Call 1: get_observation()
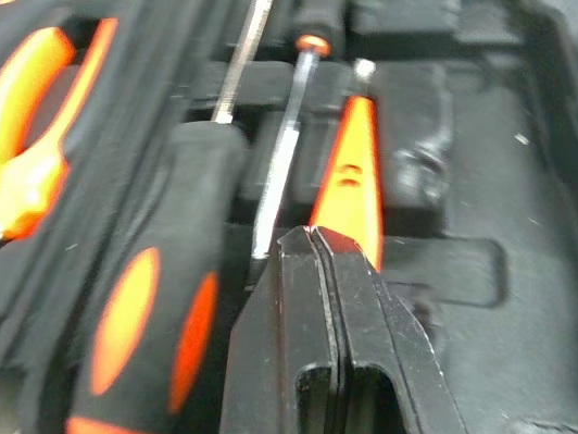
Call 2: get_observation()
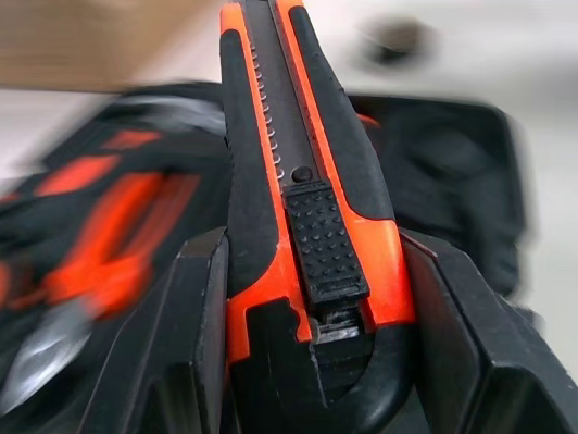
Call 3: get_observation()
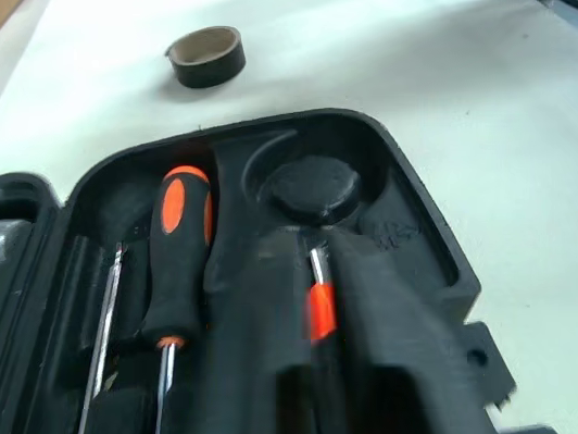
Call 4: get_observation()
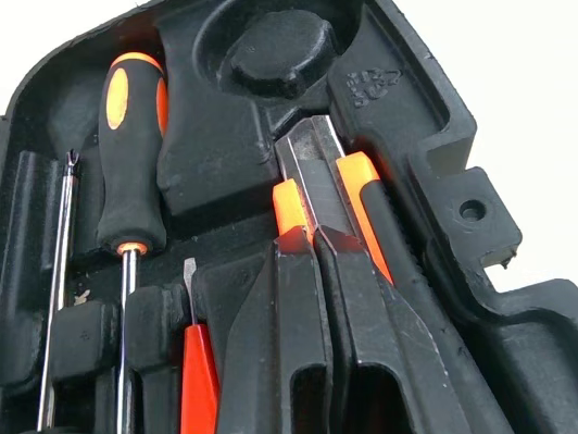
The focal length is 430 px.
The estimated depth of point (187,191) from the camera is 4.8 inches.
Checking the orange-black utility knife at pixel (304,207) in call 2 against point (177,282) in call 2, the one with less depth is point (177,282) in call 2.
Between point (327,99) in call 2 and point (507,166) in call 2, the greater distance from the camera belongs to point (507,166) in call 2.
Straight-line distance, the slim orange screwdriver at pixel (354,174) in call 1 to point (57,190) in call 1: 3.3 inches.
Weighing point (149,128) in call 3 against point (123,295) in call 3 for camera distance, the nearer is point (123,295) in call 3.
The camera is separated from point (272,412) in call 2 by 2.9 inches.
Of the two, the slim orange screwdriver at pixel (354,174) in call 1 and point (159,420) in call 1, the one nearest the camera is point (159,420) in call 1.
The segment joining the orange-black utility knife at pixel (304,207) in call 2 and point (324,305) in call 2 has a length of 1.0 inches.
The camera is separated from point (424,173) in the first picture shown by 4.4 inches.
